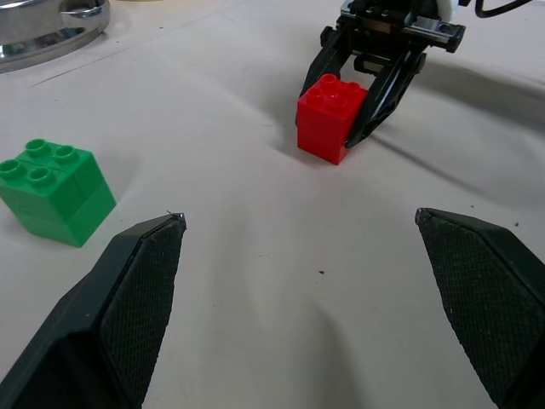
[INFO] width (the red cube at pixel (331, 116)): 3.4 centimeters
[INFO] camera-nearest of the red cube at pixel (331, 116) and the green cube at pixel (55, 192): the green cube
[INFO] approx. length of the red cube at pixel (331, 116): 4.8 centimeters
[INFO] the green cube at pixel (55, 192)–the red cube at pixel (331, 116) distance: 14.3 centimeters
